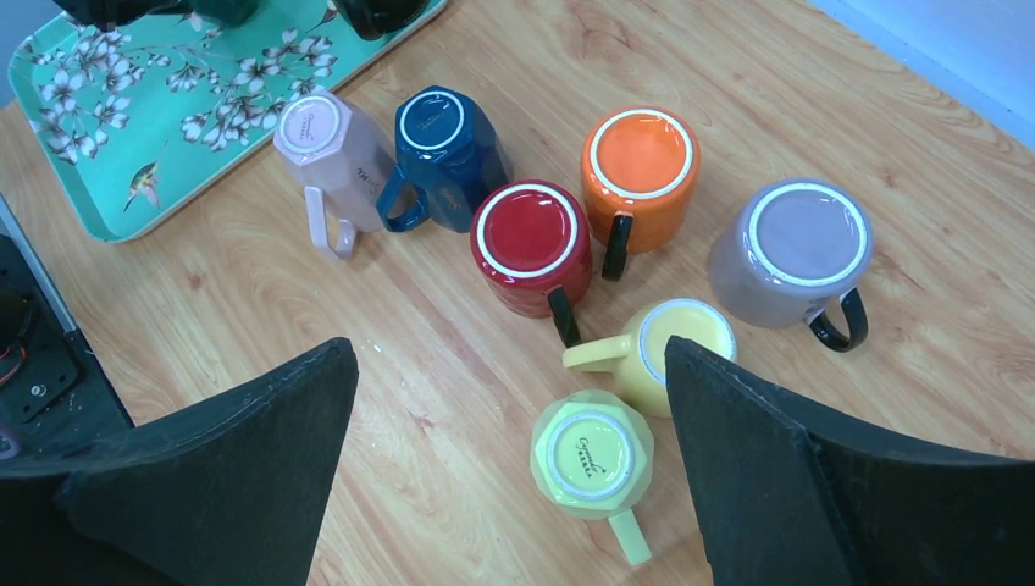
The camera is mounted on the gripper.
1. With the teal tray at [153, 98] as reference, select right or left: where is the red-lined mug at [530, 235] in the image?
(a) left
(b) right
(b) right
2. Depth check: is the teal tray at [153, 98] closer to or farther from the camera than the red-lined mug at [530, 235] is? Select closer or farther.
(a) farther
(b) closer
(a) farther
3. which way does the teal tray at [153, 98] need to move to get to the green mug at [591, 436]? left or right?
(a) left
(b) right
(b) right
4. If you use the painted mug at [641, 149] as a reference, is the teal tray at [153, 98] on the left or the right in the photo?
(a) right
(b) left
(b) left
